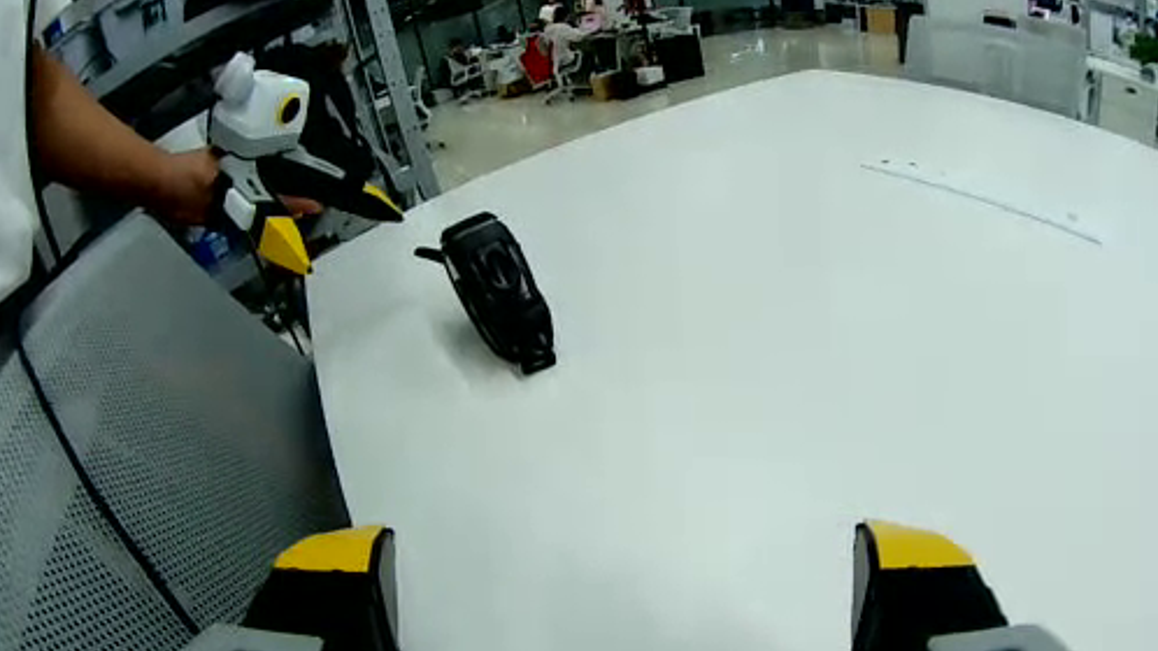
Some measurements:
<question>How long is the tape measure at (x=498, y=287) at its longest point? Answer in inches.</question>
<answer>approximately 4.4 in</answer>
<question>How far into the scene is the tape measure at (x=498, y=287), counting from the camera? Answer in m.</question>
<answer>approximately 0.301 m</answer>
